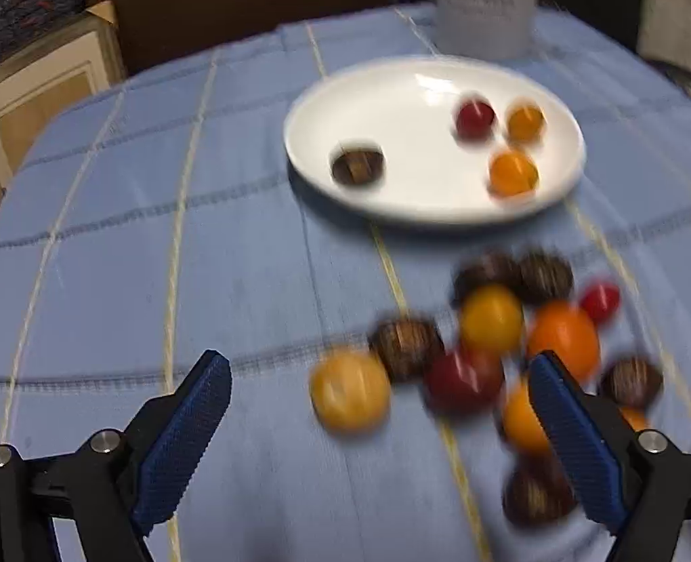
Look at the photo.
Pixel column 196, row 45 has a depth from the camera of 40.4 in.
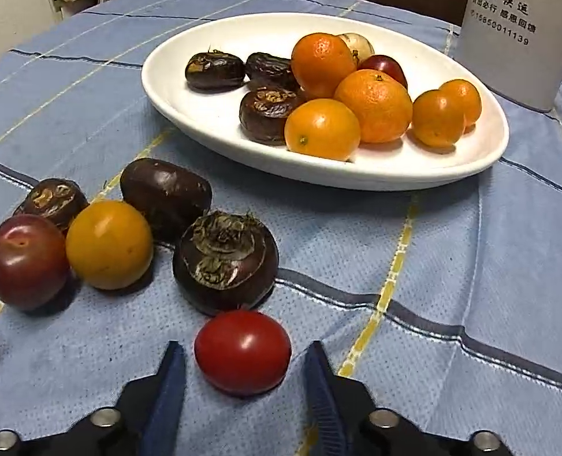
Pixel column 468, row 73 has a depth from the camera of 9.9 in.
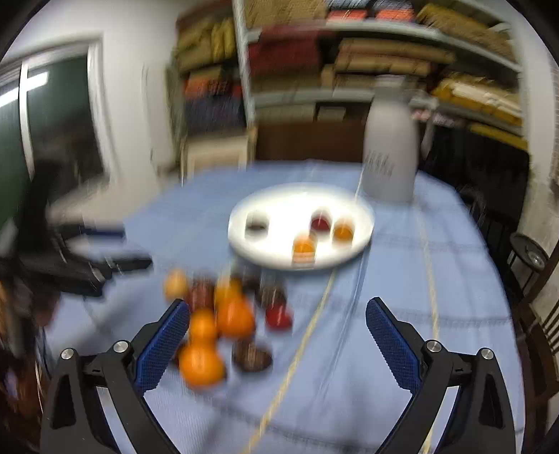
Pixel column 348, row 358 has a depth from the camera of 7.7 in.
